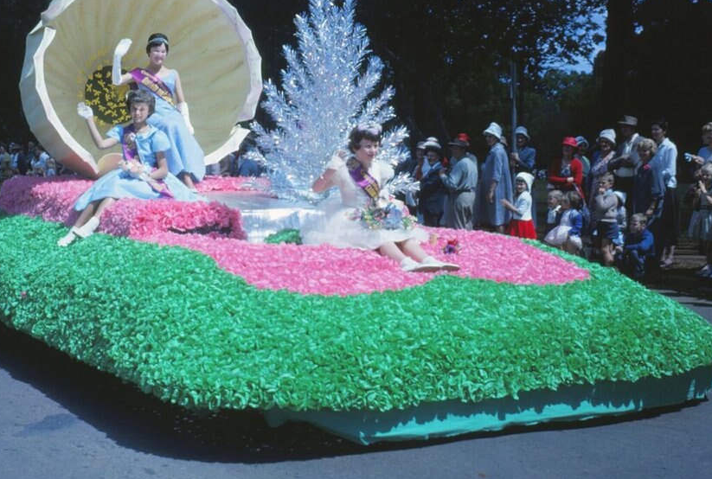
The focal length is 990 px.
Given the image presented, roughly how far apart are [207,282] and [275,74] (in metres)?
16.5

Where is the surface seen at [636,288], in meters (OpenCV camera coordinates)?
(1.87, 0.33, 6.59)

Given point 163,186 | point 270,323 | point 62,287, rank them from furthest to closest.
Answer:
point 163,186, point 62,287, point 270,323

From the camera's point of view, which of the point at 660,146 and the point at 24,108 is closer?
the point at 24,108

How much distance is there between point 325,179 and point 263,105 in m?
2.50

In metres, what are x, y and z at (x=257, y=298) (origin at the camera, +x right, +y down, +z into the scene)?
(-0.54, 0.32, 5.41)

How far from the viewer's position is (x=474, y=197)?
39.6ft

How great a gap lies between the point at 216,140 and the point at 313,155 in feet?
6.18

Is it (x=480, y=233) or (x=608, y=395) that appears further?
(x=480, y=233)

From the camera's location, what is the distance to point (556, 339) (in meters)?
5.46

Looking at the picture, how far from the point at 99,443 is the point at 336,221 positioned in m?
2.63

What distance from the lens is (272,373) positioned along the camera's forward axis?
4.77 meters

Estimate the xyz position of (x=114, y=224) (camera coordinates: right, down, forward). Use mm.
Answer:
(-1743, -110, 7125)

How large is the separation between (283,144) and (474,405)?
4.60 meters

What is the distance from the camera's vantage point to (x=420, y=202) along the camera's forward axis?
12.9 meters

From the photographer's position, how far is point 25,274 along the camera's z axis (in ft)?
22.8

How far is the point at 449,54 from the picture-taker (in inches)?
871

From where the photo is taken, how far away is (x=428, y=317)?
213 inches

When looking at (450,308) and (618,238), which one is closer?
(450,308)

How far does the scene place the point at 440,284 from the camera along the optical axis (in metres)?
6.14

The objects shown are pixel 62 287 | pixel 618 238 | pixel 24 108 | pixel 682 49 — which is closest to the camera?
pixel 62 287

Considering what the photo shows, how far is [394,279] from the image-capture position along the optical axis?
243 inches

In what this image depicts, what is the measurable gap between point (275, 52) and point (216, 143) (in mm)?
11247
